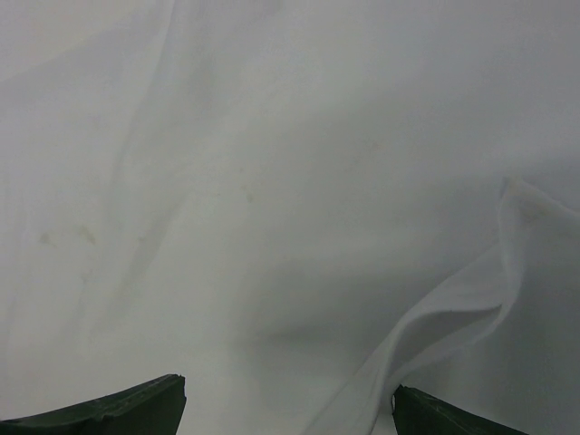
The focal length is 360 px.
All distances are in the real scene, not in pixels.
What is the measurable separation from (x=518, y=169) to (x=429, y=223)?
38mm

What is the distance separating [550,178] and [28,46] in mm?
268

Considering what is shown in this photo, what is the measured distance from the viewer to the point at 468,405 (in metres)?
0.15

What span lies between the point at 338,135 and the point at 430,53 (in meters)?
0.05

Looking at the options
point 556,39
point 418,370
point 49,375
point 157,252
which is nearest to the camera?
point 556,39

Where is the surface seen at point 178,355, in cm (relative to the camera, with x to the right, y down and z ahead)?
(-6.1, 7.7, 19.6)

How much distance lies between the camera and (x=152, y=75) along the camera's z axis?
0.579 ft

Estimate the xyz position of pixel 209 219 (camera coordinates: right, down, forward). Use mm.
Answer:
(-39, 2, 177)

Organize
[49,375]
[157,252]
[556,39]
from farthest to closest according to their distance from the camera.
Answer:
[49,375], [157,252], [556,39]

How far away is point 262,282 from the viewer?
17.3 centimetres

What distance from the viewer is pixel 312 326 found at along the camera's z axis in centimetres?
16.8

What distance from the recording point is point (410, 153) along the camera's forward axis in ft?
0.47

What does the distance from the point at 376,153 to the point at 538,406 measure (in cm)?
12.1

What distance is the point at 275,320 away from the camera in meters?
0.17

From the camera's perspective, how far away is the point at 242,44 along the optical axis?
0.16 meters

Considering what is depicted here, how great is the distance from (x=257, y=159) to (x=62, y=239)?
5.35 inches

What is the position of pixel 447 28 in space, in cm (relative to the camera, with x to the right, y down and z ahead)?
(6.0, -7.1, 13.3)

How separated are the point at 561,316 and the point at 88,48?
259 mm

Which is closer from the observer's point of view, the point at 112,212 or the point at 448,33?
the point at 448,33

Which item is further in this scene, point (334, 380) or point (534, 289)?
point (334, 380)

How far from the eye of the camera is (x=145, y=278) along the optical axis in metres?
0.20

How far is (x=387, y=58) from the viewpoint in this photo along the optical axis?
0.14m

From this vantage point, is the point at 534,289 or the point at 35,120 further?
the point at 35,120
